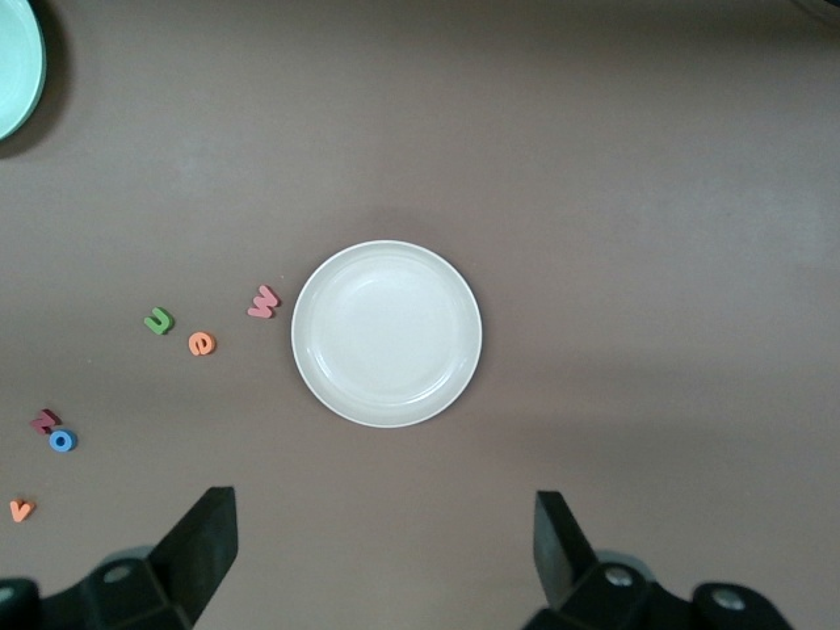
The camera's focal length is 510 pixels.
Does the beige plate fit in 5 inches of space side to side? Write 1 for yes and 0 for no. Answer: 0
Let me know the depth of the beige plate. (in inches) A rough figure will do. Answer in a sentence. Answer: I'd estimate 22 inches.
